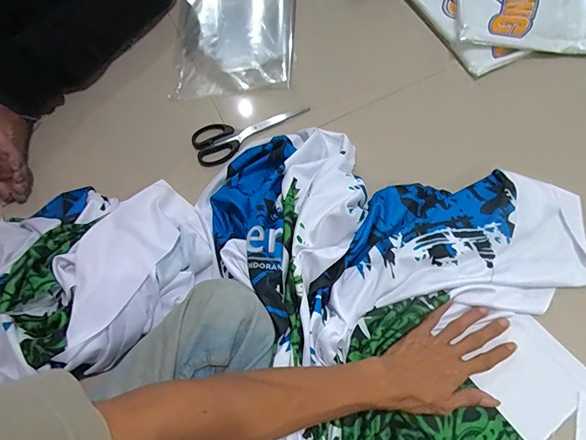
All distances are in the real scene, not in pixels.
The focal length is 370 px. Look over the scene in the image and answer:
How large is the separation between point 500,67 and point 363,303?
51.4 centimetres

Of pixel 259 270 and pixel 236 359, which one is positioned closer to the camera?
pixel 236 359

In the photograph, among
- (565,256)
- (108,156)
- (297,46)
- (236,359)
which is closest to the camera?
(236,359)

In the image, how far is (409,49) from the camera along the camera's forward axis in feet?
2.330

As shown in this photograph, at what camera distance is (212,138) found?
0.642 metres

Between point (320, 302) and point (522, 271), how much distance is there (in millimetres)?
271

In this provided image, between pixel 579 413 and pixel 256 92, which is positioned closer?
pixel 579 413

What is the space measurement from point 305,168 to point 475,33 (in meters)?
0.413

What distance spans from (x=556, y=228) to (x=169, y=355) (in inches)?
20.61

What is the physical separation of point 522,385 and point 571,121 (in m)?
0.462

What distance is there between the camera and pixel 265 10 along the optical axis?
799mm

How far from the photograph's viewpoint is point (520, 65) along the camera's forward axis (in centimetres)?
66.6

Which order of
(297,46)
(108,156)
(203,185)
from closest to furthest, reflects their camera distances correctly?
(203,185)
(297,46)
(108,156)

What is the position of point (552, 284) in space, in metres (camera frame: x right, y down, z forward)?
(0.337, 0.083, 0.481)

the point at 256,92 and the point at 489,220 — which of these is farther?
the point at 256,92

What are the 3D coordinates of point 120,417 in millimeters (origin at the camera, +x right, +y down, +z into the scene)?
(-111, 127, 238)

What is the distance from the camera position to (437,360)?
0.429m

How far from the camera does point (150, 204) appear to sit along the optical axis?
564 mm

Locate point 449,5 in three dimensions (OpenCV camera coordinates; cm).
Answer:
(30.8, -42.4, 73.1)

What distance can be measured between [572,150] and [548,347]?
360 millimetres

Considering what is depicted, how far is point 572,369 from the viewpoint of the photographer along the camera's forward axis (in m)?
0.441

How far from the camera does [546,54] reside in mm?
666

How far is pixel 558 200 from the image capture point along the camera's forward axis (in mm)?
528
